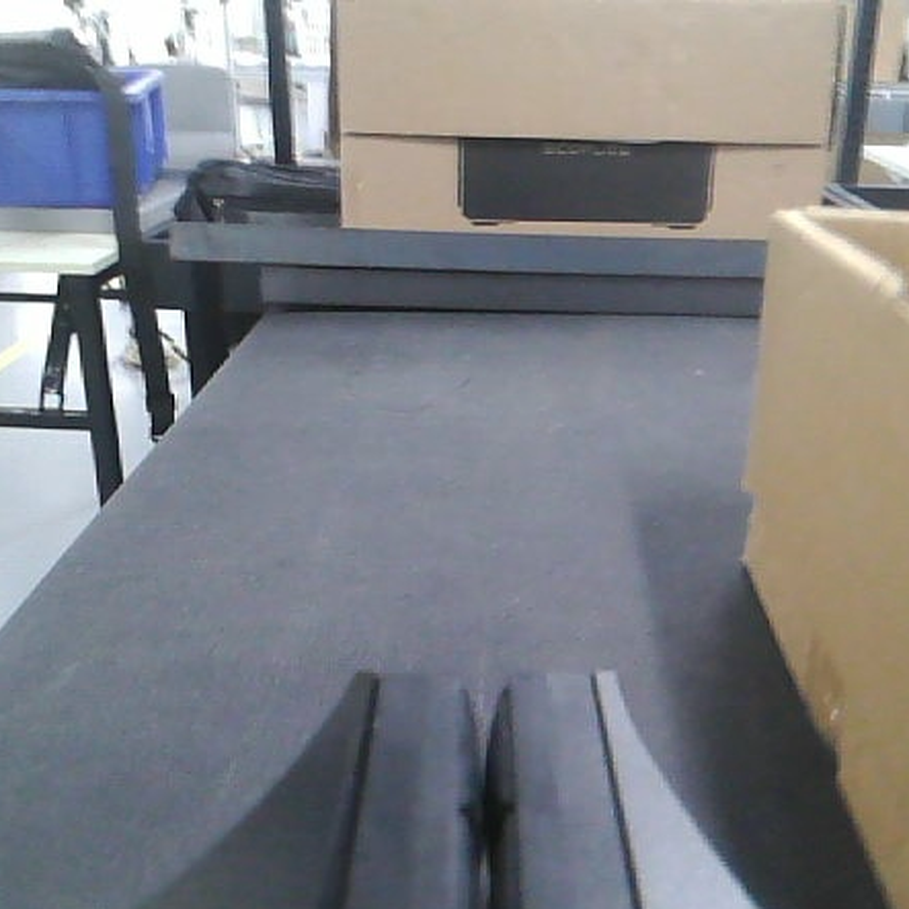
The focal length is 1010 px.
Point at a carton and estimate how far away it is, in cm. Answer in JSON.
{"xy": [594, 83], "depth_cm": 94.3}
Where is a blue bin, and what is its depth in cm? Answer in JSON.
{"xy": [42, 138], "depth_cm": 145.2}
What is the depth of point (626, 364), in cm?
87.5
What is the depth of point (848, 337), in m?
0.370
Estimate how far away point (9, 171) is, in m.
1.463
